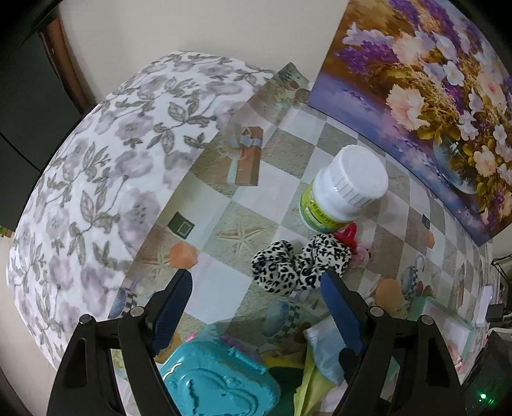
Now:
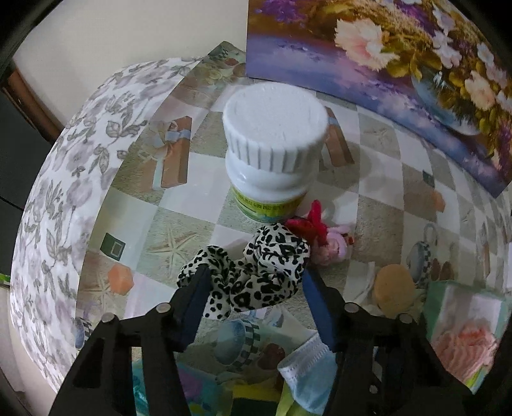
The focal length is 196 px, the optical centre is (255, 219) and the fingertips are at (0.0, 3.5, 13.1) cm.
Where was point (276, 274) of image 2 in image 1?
[330, 267]
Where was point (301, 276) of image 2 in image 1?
[344, 270]
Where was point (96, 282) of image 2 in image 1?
[155, 256]
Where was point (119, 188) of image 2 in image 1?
[196, 174]
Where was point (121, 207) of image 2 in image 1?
[195, 192]
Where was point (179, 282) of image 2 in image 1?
[256, 263]
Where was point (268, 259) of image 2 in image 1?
[326, 256]
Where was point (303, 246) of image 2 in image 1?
[347, 251]
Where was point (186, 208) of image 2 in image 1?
[256, 206]
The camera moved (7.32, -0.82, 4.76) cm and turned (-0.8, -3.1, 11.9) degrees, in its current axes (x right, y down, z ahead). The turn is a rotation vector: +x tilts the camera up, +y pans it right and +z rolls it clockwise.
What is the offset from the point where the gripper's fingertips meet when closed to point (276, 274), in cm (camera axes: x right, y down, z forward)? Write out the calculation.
Same point in image 1: (330, 267)
Lens distortion: too large to triangulate
Depth by eye ~ 12.0 cm
Right of the camera ~ 1.4 cm
Down from the camera ~ 3.5 cm
From the fingertips = (right, down, depth) - fingertips = (1.4, 3.5, 12.0) - (0.0, 3.5, 13.1) = (1.4, 0.0, -1.1) cm
Between the fingers? yes
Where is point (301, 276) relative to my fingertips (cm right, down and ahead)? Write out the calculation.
Same point in image 1: (344, 270)
Lens distortion: too large to triangulate
Depth by eye ~ 11.8 cm
Right of the camera ~ 2.9 cm
Down from the camera ~ 3.6 cm
From the fingertips = (right, down, depth) - fingertips = (2.9, 3.6, 11.8) - (0.0, 3.5, 13.1) = (2.9, 0.1, -1.3) cm
Between the fingers? maybe
